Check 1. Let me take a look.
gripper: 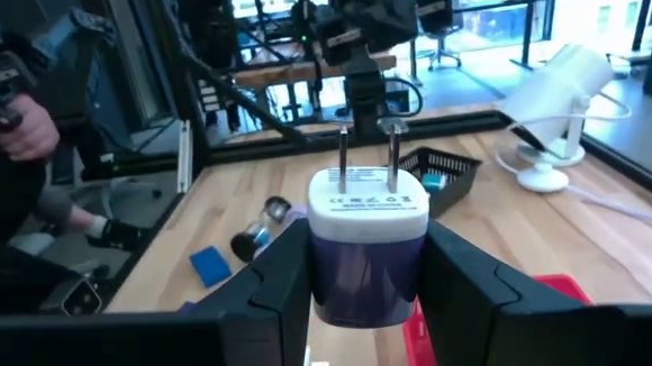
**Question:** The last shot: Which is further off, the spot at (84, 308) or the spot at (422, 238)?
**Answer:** The spot at (84, 308)

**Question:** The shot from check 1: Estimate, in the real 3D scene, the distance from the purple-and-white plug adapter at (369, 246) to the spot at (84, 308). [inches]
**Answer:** Approx. 17.5in

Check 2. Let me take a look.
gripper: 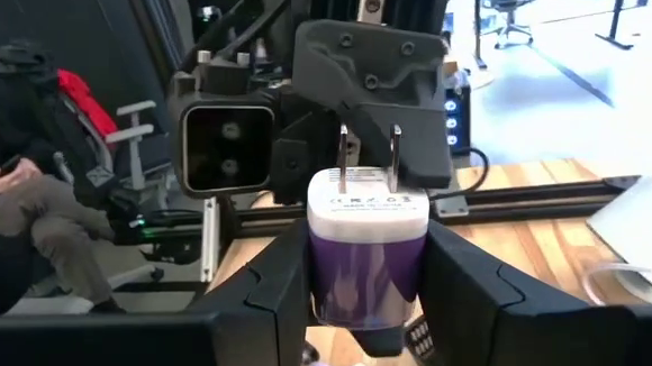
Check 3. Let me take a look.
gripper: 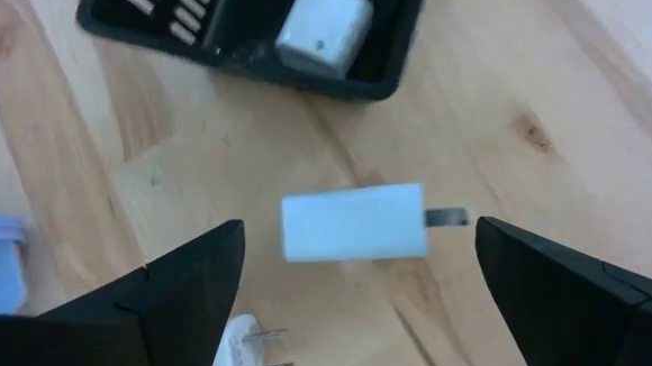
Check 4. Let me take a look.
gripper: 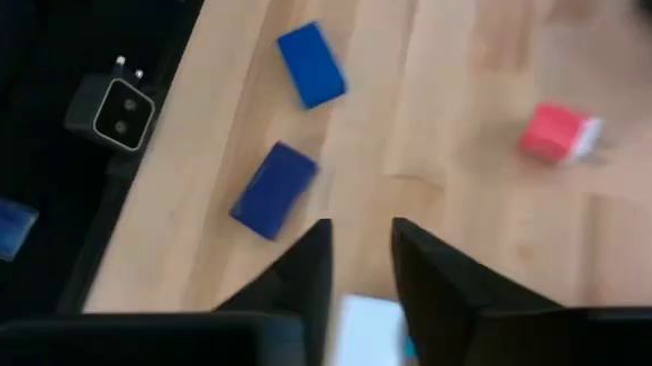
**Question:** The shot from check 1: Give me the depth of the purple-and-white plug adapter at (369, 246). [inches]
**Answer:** Approx. 3.6in

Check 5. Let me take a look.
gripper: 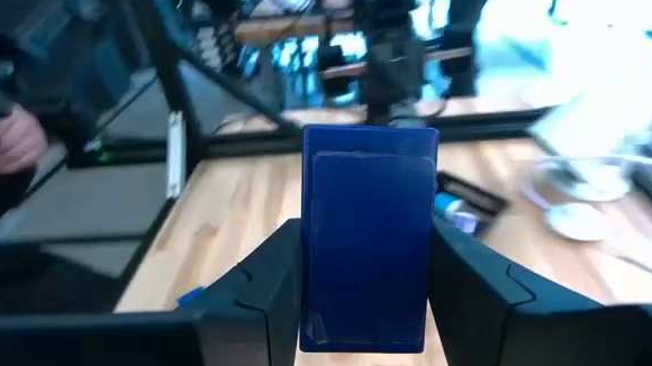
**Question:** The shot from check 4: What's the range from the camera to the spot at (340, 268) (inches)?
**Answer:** Approx. 9.7in

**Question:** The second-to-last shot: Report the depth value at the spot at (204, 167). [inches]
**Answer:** Approx. 11.1in

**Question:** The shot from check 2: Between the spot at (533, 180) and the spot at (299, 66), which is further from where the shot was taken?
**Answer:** The spot at (533, 180)

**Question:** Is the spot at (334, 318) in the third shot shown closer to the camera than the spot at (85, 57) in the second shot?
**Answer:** Yep

